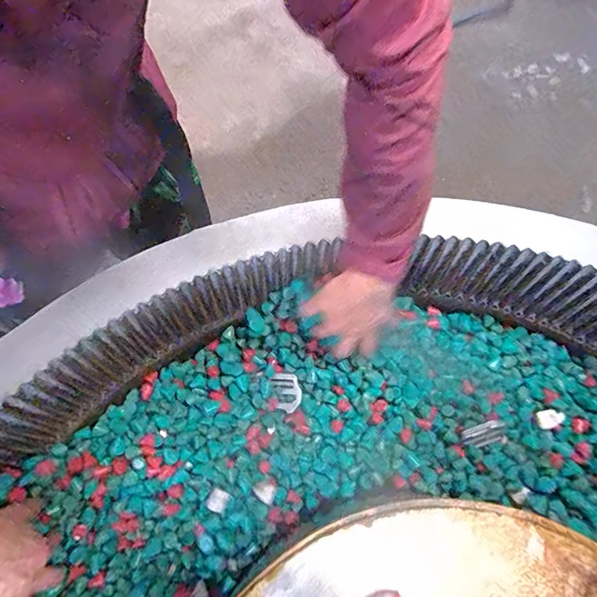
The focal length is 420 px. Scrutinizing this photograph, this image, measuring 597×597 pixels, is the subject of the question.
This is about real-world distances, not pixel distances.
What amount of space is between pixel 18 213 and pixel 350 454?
453 millimetres

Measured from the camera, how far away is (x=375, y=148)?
0.32 metres

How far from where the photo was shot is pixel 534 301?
20.98 inches

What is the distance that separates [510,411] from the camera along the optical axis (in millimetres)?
530

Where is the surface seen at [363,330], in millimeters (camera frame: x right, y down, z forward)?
(75, 38, 483)

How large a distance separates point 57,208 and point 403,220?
31.7 cm

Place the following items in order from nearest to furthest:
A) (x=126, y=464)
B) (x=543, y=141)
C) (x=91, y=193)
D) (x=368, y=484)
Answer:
(x=91, y=193) → (x=126, y=464) → (x=368, y=484) → (x=543, y=141)

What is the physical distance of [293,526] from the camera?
0.52 m

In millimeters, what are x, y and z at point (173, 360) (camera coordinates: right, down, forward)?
(-165, 82, 553)

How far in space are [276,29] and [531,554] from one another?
6.923 feet

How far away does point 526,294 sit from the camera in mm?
528

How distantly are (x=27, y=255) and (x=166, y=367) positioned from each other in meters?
0.20

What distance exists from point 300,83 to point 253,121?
31.2cm

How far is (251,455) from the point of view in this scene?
527 millimetres

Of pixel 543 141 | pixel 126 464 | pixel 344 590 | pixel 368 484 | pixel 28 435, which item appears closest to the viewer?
pixel 344 590

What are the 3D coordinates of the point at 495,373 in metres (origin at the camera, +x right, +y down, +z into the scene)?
(0.254, 0.096, 0.541)

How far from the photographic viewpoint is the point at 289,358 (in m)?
0.57

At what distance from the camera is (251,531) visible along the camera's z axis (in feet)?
1.68

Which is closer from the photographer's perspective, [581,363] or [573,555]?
[573,555]

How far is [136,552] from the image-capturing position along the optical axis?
1.566 ft

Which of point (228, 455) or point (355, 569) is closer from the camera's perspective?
point (355, 569)

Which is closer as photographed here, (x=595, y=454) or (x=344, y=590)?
(x=344, y=590)

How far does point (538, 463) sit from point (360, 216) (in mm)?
387
